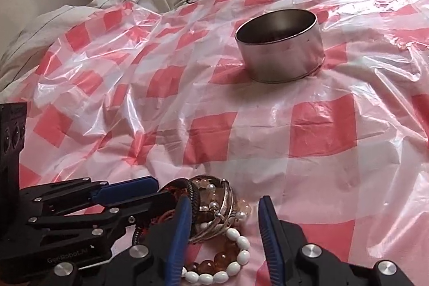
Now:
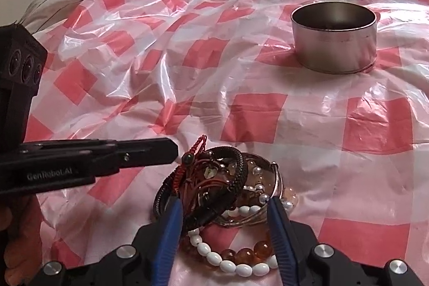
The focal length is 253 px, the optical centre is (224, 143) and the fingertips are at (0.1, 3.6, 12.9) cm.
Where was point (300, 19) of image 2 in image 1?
[244, 36]
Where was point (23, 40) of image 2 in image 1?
[9, 114]
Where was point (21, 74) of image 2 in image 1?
[12, 144]
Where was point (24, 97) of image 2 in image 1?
[16, 159]
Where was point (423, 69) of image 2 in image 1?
[368, 60]
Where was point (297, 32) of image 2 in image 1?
[242, 49]
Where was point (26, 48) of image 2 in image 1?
[11, 119]
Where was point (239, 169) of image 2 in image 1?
[190, 195]
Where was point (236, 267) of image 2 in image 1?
[198, 277]
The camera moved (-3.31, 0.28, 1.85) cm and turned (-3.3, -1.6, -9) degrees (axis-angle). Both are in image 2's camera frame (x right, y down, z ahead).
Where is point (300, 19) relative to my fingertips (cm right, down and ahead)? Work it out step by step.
Match in image 1: (244, 36)
Lens distortion: too large to triangulate
Depth by eye ≈ 26.3 cm
Right of the camera ≈ 8.9 cm
Down from the camera ≈ -14.6 cm
Offset = (right, down, depth) - fingertips = (8.9, -14.6, 26.3) - (0.1, 3.6, 12.9) = (8.8, -18.2, 13.4) cm
Would the fingertips close on that exact spot? no
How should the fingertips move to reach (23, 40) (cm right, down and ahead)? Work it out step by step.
Match in image 1: (9, 114)
Lens distortion: too large to triangulate
Depth by eye ≈ 11.8 cm
Right of the camera ≈ -13.4 cm
Down from the camera ≈ -6.9 cm
Offset = (right, down, depth) - fingertips = (-13.4, -6.9, 11.8) - (0.1, 3.6, 12.9) = (-13.5, -10.5, -1.1) cm
Would the fingertips close on that exact spot? no
